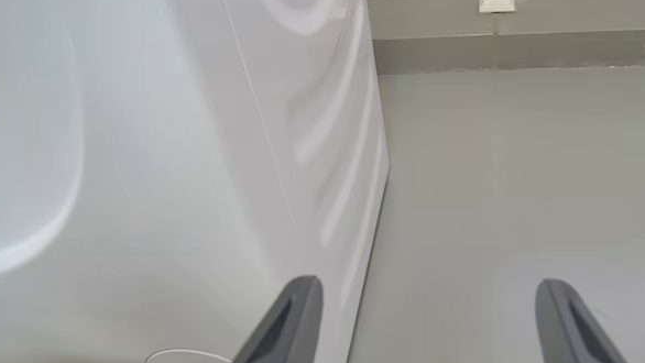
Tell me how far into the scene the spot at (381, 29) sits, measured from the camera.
approximately 1064 millimeters
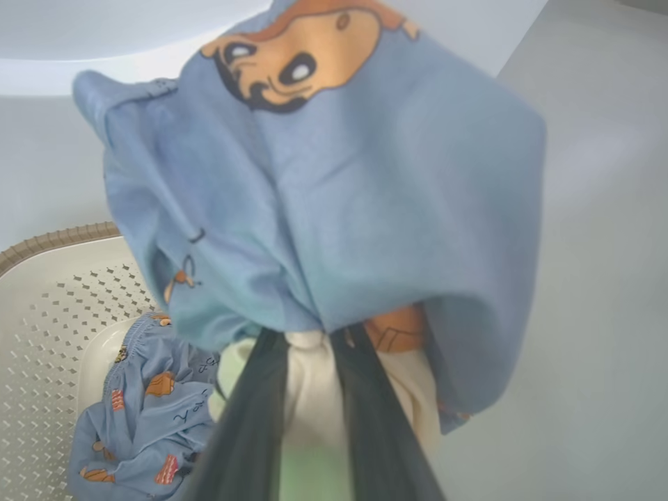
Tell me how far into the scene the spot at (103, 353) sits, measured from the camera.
approximately 313 millimeters
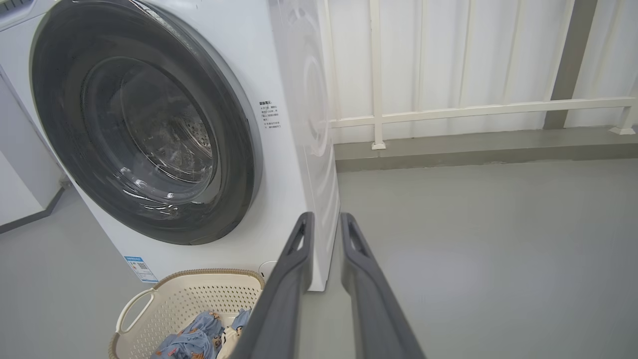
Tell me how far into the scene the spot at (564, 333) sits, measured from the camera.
approximately 445 millimeters
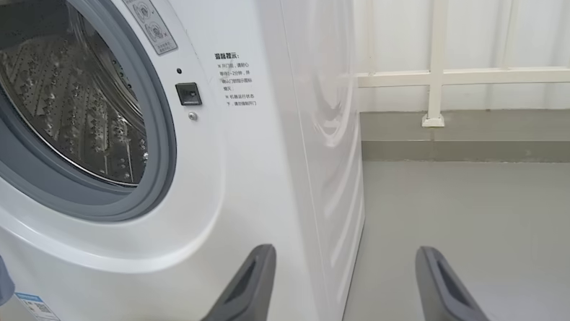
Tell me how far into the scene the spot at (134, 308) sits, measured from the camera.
approximately 564 millimeters
